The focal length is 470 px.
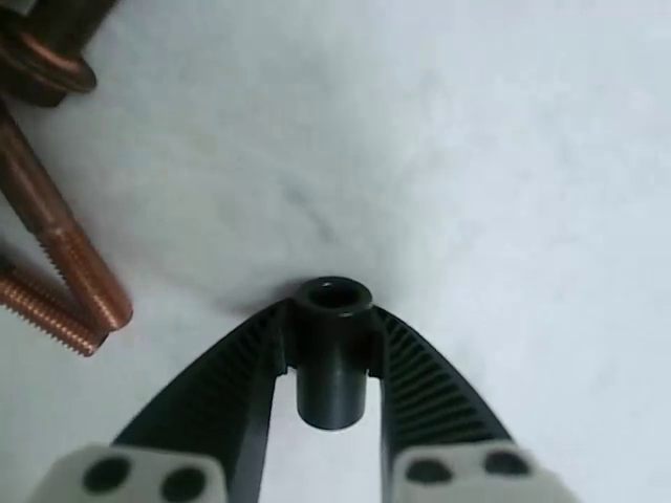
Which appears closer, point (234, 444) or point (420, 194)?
point (234, 444)

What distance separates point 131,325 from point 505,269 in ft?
0.35

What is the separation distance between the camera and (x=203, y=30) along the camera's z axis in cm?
10.2

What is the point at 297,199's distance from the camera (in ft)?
0.39

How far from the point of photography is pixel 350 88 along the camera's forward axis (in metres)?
0.11

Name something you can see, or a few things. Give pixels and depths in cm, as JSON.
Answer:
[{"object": "black sleeve", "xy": [332, 363], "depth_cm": 12.3}]

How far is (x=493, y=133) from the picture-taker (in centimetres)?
11.2

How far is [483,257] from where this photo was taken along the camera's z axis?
0.13 metres

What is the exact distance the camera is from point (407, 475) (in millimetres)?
74

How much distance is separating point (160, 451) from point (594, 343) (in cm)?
12.2

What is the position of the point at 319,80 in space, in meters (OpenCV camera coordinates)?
(-0.006, -0.038, 0.106)

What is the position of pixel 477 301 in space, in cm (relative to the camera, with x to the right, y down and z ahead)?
(3.8, 1.4, 13.5)

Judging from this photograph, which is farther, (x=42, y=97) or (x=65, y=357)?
(x=65, y=357)

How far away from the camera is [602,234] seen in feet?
0.41

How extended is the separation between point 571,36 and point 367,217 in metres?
0.06

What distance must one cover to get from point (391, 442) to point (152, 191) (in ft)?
0.27

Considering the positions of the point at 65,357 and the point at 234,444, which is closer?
the point at 234,444

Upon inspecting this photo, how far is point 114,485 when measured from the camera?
0.07 metres
